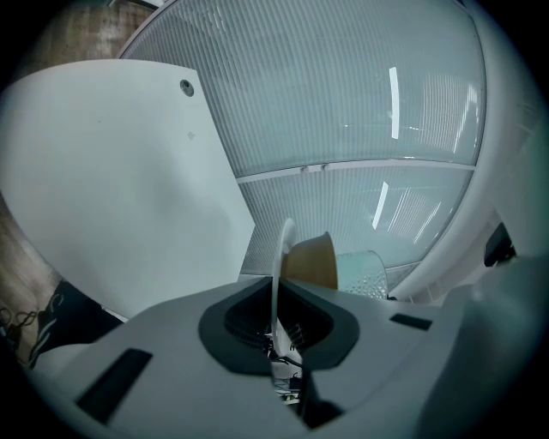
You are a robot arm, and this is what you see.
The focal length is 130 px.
pixel (253, 240) distance to camera: 103 cm.
true distance pixel (312, 176) to pixel (253, 240): 67 cm.
farther from camera (pixel (173, 146) vs pixel (275, 154)): Pixel (275, 154).
lens-to-pixel (350, 123) distance: 44 cm.
pixel (200, 196) z-depth: 37 cm.
3D dist pixel (275, 154) to pixel (200, 196): 40 cm.
pixel (364, 232) to pixel (173, 146) straight line: 113 cm.
foreground pick, pixel (312, 176) vs pixel (364, 232): Pixel (312, 176).
